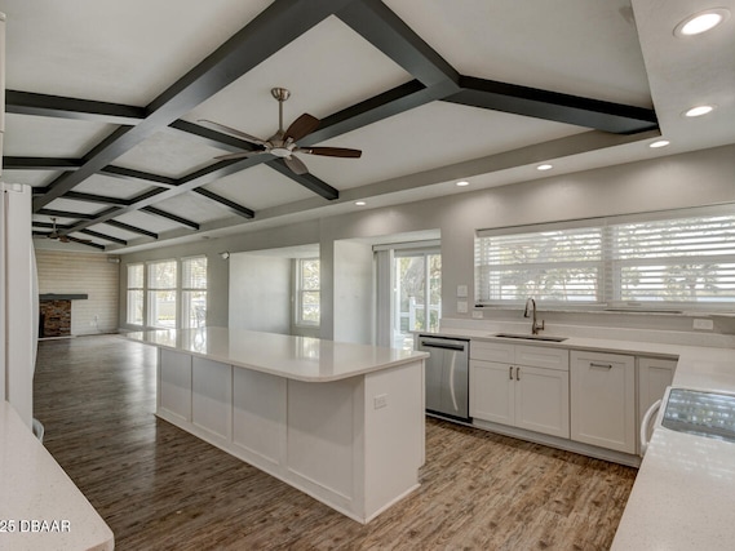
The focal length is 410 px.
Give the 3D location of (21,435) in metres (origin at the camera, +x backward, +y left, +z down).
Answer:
(-0.90, 0.75, 0.35)

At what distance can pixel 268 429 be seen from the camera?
294 cm

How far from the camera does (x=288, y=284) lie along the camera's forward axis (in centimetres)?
905

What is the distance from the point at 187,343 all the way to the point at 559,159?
3454 mm

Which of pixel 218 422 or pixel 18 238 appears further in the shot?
pixel 218 422

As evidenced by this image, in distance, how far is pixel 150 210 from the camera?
24.7ft

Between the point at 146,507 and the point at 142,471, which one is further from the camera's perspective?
the point at 142,471

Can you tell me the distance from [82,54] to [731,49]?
3.63m

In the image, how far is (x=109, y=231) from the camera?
1001 cm

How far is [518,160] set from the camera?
3.57 meters

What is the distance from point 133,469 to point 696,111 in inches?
177

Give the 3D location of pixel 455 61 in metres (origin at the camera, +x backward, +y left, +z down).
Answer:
(-2.57, -0.56, -1.37)

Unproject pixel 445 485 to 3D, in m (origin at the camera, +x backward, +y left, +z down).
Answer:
(-2.70, -0.52, 1.41)

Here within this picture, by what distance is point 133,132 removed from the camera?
3782 mm

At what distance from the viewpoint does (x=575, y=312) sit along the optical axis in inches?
144

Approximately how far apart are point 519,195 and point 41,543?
13.7ft

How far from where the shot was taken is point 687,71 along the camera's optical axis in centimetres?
196

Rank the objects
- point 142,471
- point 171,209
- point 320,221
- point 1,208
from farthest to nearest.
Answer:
point 171,209
point 320,221
point 142,471
point 1,208

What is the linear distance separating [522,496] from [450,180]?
2.81m

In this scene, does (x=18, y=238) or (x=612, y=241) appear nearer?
(x=18, y=238)

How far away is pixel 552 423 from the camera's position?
3264mm

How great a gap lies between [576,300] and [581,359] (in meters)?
0.76

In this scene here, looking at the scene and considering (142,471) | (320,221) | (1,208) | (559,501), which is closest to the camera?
(1,208)
